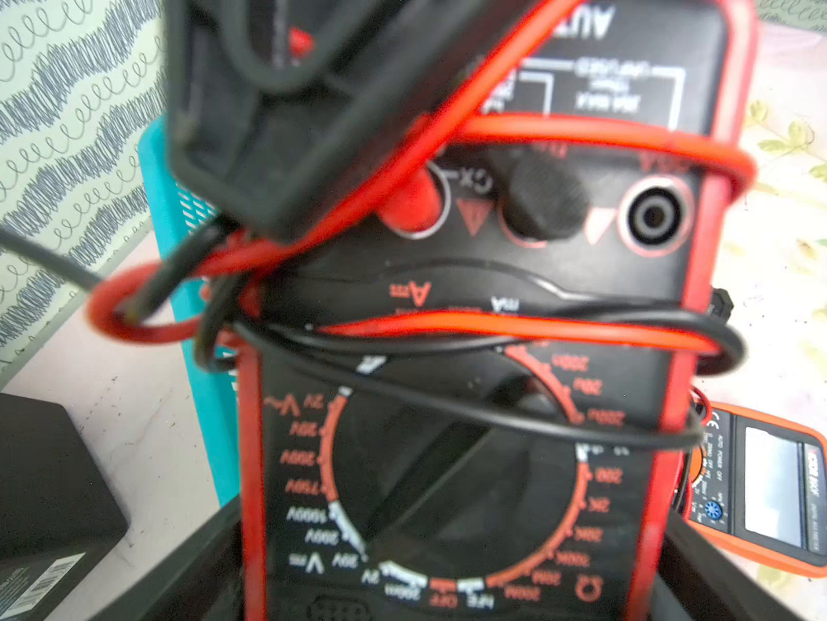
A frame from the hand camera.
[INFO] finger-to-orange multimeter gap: 23.4 cm.
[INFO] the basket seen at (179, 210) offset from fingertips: 20.6 cm left; 2.5 cm up; 21.1 cm forward.
